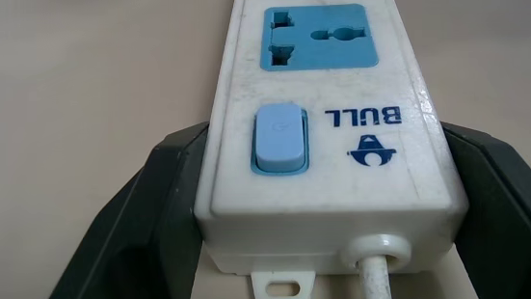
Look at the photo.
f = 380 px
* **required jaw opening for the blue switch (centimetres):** 1.2
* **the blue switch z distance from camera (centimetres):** 8.2
